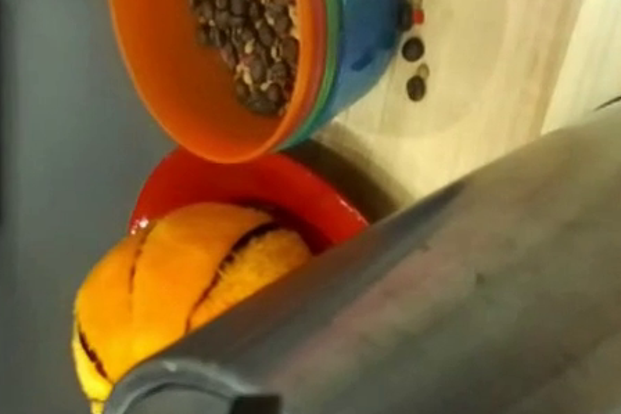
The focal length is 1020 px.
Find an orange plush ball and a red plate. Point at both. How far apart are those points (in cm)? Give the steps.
Orange plush ball: pixel (215, 251), depth ≈ 45.9 cm
Red plate: pixel (270, 182), depth ≈ 48.4 cm
Offset across the image ≈ 4.1 cm
Depth offset = 48.4 - 45.9 = 2.5 cm
Straight-line distance = sqrt(offset across the image^2 + depth offset^2) = sqrt(4.1^2 + 2.5^2) = 4.8 cm
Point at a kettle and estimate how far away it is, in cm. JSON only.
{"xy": [573, 362], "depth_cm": 22.7}
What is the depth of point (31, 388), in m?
3.58
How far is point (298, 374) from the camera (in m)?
0.21
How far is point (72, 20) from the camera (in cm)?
264.7
